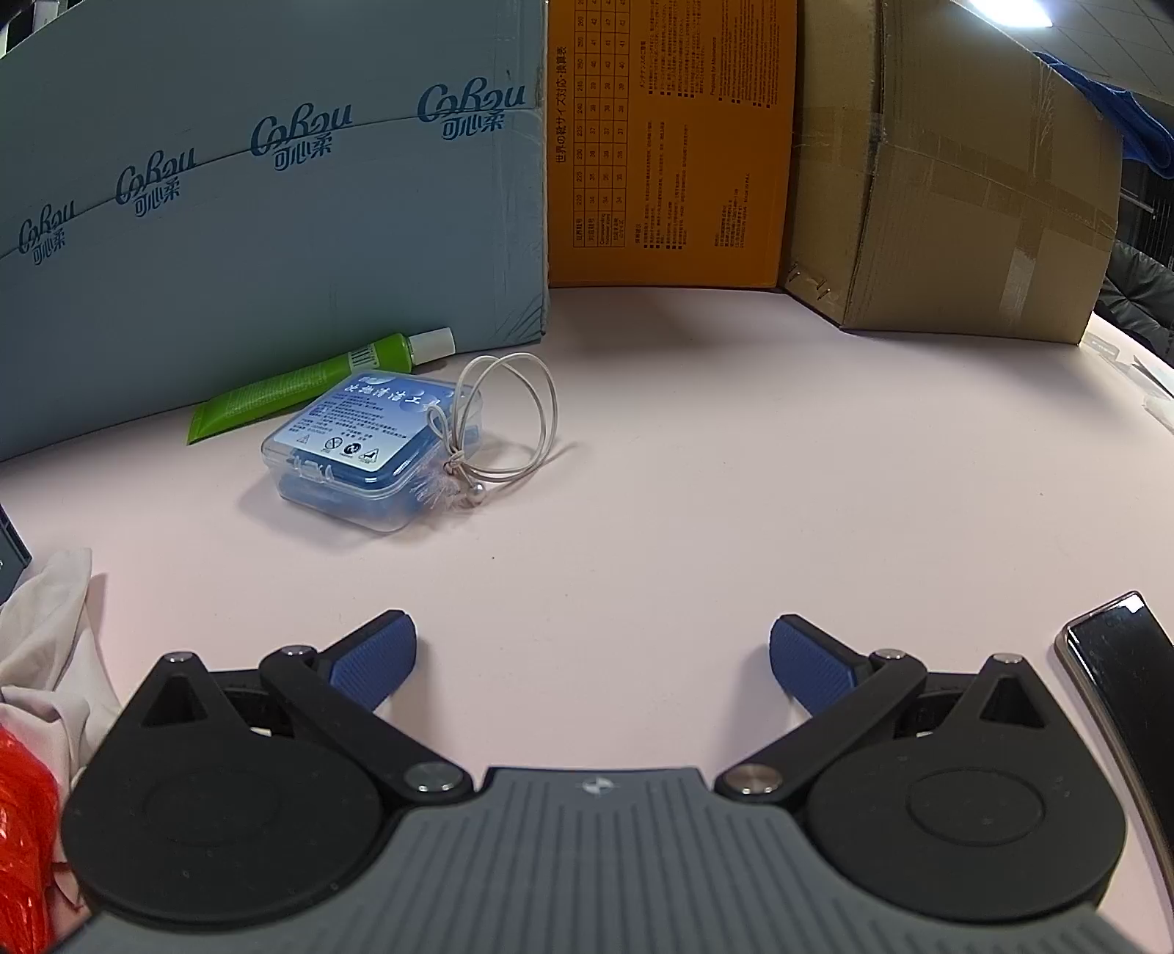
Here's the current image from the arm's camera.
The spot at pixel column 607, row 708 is 0.0 cm above the table.
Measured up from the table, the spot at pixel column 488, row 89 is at 15.2 cm.
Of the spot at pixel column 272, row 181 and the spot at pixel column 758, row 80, the spot at pixel column 272, row 181 is lower.
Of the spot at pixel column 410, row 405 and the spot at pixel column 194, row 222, the spot at pixel column 410, row 405 is lower.
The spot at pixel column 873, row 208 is 9.7 cm above the table.
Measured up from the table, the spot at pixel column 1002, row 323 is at 1.7 cm.
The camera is 13.0 cm above the table.
